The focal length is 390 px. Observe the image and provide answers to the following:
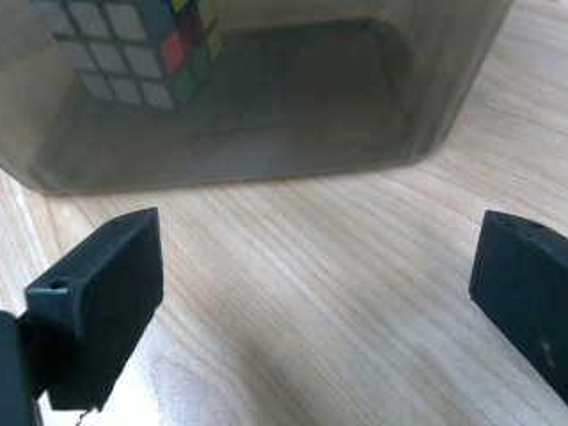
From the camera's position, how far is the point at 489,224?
9.0 centimetres

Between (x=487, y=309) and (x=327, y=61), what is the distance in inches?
3.12

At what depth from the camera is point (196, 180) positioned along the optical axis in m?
0.163

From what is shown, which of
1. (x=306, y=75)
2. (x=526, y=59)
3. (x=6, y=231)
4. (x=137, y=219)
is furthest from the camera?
(x=526, y=59)

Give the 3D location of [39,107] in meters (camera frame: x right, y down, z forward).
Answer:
(-0.079, -0.034, 0.123)

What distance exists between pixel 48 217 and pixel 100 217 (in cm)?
2.5

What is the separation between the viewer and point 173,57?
109mm

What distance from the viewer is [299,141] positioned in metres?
0.144

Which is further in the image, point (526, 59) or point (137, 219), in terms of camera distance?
point (526, 59)

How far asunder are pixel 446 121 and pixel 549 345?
0.092 meters

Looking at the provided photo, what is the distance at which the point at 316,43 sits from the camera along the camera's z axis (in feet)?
0.354

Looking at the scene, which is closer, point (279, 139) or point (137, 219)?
point (137, 219)

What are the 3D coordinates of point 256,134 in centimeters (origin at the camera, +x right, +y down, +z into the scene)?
(-1.0, -2.9, 13.9)

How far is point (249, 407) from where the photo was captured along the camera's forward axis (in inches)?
4.59

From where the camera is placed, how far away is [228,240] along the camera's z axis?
152 millimetres

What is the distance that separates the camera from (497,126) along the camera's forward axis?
17.3 cm

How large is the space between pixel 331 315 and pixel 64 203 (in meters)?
0.128
